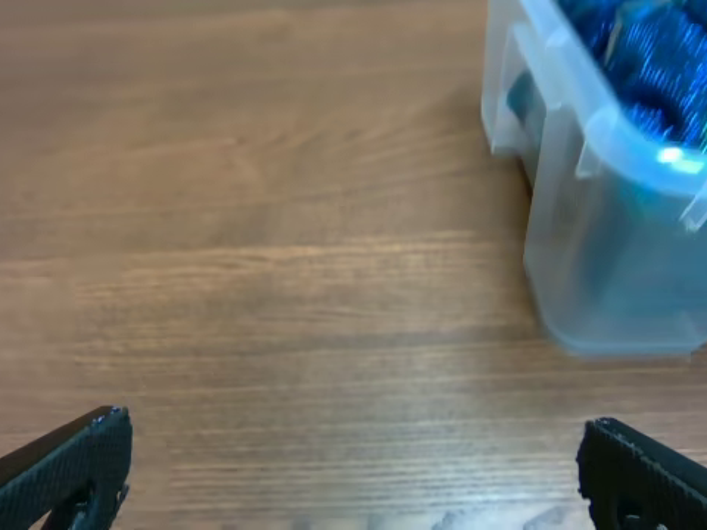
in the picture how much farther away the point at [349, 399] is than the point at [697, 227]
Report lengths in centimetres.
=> 9
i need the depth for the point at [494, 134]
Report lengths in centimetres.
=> 36
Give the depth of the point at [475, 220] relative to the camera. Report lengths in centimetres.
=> 31
